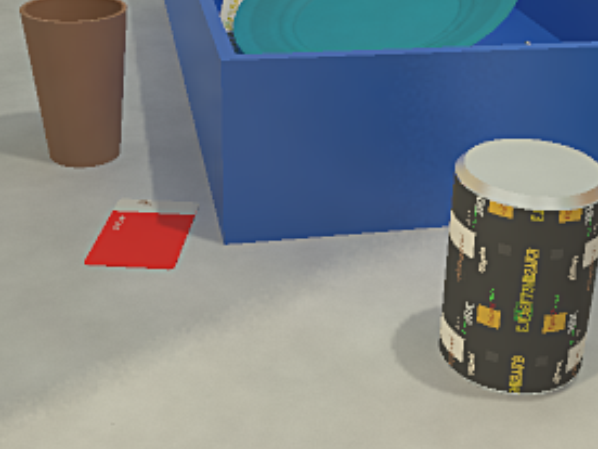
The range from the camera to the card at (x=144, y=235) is 62.6 cm.
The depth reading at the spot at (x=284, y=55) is 57.2 cm.
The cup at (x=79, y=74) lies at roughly 67.3 cm from the camera.
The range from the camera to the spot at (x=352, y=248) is 61.6 cm.
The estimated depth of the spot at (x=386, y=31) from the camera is 70.3 cm.
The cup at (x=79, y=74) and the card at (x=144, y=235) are 12.9 cm apart.
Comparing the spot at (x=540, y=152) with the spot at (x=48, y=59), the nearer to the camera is the spot at (x=540, y=152).
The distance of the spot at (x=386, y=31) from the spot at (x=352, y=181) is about 14.6 cm.
